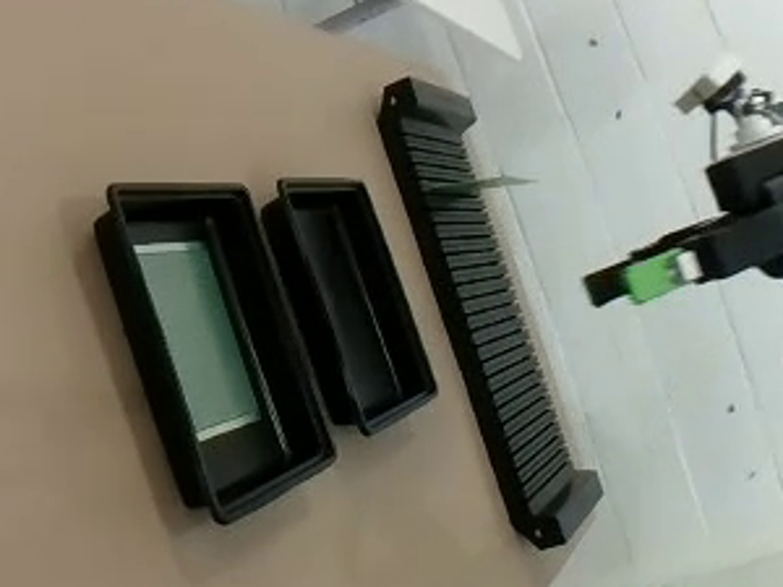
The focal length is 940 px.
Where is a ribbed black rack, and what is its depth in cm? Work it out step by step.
Position in the image: (549, 491)
Endpoints: (411, 80), (568, 539)
Size in pixels = sqrt((568 - 411)**2 + (539 - 80)**2) = 485 px
Actual size ~ 46.7 cm
Distance from the camera = focal length * actual size / size in pixels = 940 * 46.7 / 485 = 90.5 cm
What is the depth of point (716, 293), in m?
1.975
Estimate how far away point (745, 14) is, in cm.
188.9
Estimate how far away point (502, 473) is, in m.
0.894
